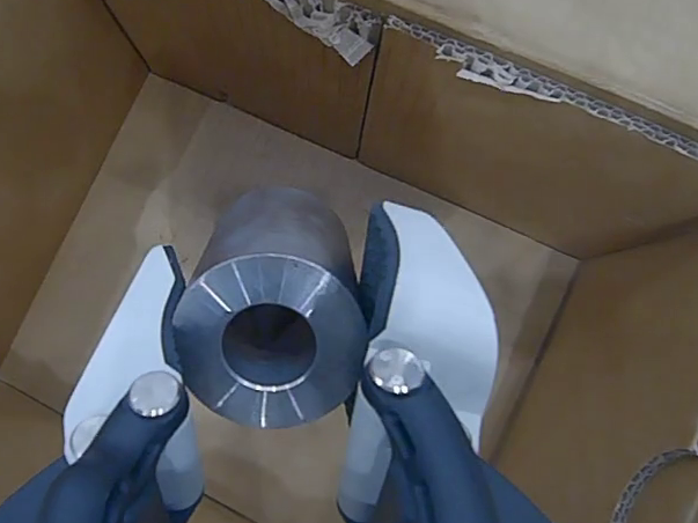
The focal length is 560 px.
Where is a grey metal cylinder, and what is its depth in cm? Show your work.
Position in the image: (270, 325)
Endpoints: (174, 329), (355, 290)
Span in pixels = sqrt((355 - 174)^2 + (329 - 290)^2) = 185 px
Physical span: about 3.4 cm
Depth = focal length * physical span / span in pixels = 560 * 3.4 / 185 = 10.3 cm
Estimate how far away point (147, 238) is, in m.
0.343
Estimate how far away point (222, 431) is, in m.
0.323
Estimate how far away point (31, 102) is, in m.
0.267
